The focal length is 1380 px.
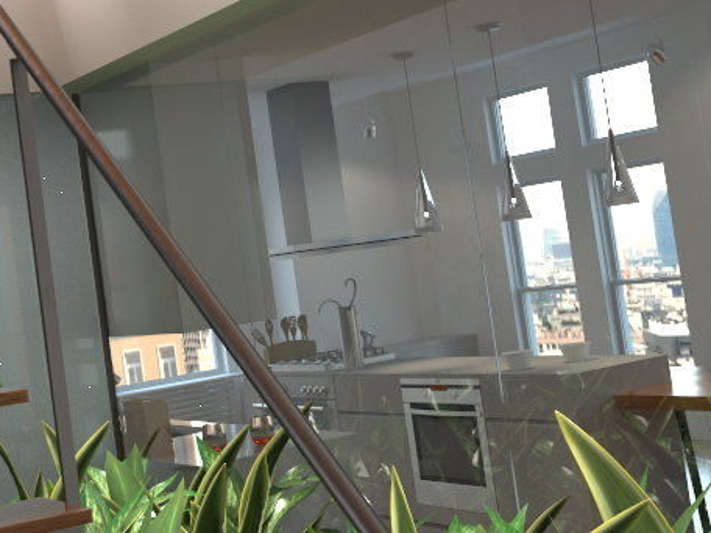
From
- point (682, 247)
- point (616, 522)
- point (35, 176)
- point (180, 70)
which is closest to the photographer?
point (35, 176)

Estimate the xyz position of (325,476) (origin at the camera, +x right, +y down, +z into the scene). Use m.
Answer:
(-0.03, 0.21, 1.42)

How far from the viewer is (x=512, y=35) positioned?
3280 mm

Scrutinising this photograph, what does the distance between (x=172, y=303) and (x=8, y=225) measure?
2.67ft

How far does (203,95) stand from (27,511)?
8.98 feet

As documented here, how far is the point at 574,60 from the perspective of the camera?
3.12 meters

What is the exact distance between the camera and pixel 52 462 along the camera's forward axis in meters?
5.31

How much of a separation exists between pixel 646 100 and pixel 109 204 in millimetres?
2799

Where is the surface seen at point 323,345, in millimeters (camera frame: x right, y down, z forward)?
(-97, 232, 4133)

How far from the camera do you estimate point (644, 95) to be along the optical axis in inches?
117

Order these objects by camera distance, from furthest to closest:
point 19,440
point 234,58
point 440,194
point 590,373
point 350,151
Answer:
point 19,440
point 234,58
point 350,151
point 440,194
point 590,373

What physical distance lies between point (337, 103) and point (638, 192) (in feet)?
3.78

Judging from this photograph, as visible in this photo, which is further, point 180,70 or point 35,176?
point 180,70

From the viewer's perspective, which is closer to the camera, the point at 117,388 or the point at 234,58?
the point at 234,58

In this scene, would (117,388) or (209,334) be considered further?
(117,388)

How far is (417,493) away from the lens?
12.6 feet

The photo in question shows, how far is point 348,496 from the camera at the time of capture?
4.59 feet

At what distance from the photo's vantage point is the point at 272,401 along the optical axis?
58.8 inches

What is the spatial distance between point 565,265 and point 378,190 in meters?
0.74

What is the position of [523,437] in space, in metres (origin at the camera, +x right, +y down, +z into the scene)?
(0.40, 0.41, 3.43)

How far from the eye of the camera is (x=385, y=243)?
381 centimetres

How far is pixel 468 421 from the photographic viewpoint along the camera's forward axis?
3604 millimetres

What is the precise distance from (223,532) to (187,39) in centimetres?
183
